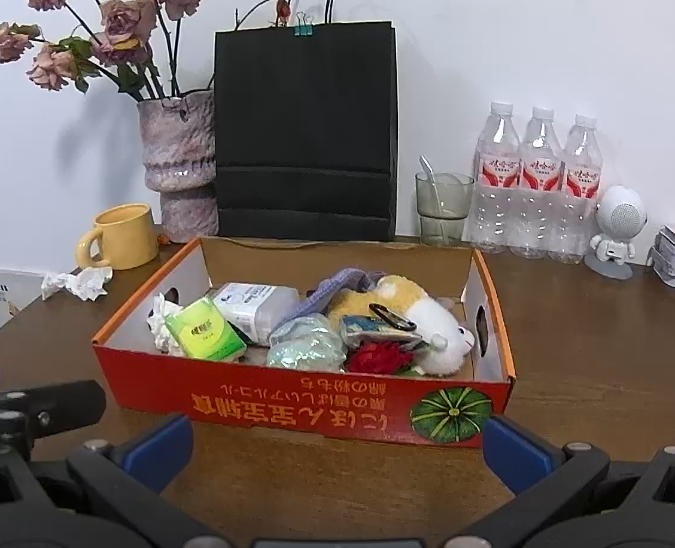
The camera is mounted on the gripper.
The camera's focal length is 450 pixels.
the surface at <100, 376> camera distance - 400 millimetres
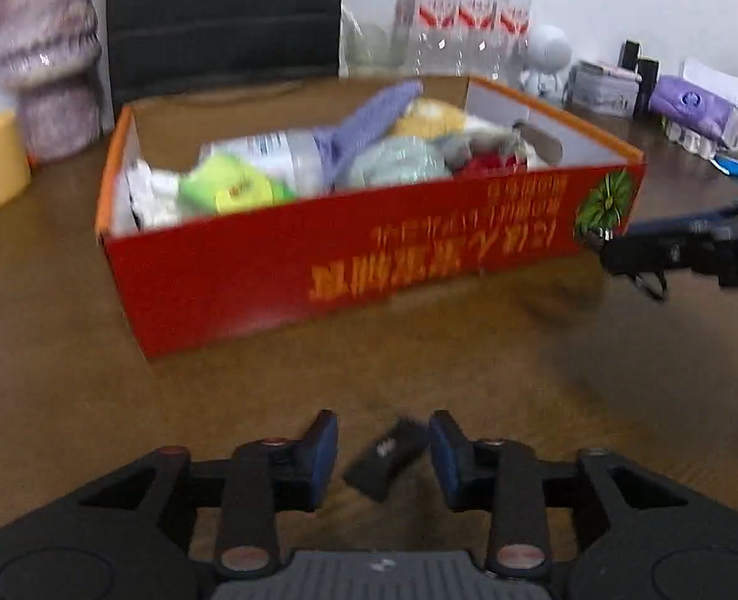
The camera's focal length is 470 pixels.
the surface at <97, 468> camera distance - 164 millimetres
